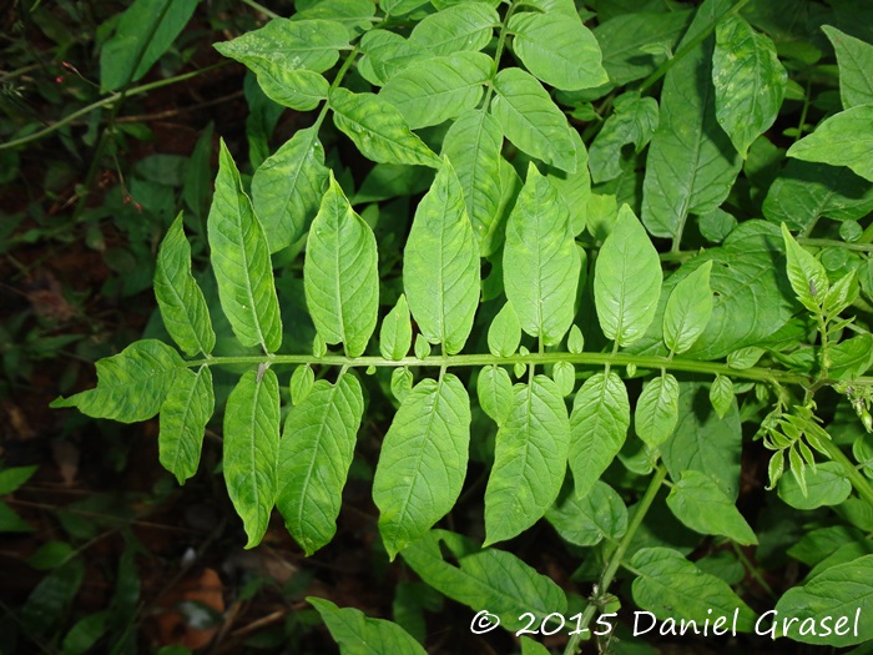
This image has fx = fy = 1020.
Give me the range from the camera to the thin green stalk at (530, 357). 30.1 centimetres.
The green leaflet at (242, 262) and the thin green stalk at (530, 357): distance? approx 8.8 centimetres
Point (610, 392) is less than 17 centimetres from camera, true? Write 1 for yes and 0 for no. 0
